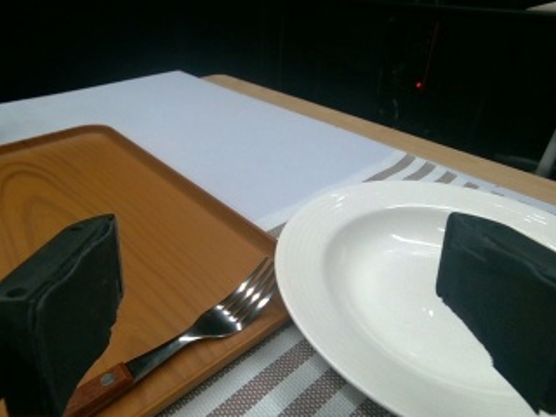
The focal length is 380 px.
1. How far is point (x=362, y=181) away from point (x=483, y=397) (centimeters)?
approx 23.9 cm
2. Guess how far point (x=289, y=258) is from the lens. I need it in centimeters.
Somewhere near 23.2 cm.
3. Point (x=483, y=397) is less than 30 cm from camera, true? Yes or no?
yes
